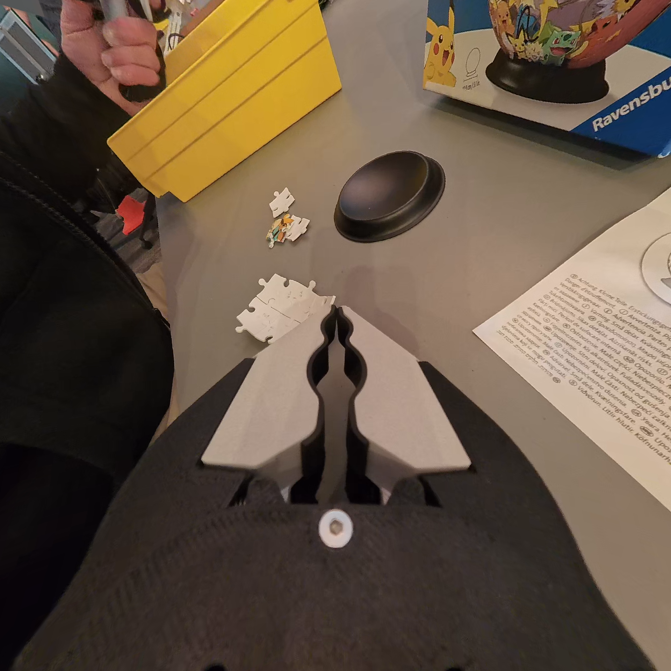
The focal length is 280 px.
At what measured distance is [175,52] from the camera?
1.369 ft

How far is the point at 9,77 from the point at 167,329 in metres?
3.45

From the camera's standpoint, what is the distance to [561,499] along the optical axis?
111mm

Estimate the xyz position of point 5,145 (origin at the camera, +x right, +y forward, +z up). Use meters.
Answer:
(-0.415, 0.354, 0.239)

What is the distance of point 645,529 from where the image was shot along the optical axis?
3.86 inches

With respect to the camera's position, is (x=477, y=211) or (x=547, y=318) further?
(x=477, y=211)

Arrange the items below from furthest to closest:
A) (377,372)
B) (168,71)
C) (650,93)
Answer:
(168,71) > (650,93) > (377,372)

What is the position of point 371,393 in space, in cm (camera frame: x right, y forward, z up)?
(1.1, 8.3, -1.7)

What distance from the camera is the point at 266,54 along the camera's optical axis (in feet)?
0.99

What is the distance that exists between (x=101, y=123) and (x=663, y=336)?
23.41 inches

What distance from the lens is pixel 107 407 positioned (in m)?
0.20

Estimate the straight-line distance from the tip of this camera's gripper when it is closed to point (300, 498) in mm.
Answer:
106

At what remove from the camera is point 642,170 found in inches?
5.94

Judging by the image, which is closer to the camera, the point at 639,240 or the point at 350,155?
the point at 639,240

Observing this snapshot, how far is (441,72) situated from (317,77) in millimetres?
180

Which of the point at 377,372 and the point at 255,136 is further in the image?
the point at 255,136

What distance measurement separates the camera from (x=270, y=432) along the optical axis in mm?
71

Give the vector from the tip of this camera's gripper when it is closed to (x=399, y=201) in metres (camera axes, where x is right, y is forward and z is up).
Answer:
(0.046, 0.052, 0.083)

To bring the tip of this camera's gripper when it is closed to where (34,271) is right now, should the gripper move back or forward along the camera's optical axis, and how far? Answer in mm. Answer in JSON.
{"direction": "forward", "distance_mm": 34}

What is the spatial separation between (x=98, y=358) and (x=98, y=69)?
15.34 inches

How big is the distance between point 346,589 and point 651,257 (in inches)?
7.23

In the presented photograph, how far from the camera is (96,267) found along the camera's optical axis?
0.751 feet

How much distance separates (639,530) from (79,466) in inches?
11.16

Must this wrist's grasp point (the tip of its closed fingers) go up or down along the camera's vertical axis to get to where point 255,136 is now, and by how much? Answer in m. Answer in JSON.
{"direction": "up", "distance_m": 0.245}

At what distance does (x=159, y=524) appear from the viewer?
0.05 metres

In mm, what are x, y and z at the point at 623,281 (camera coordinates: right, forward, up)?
(135, 132, 25)

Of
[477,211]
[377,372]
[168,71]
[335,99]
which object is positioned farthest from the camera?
[168,71]
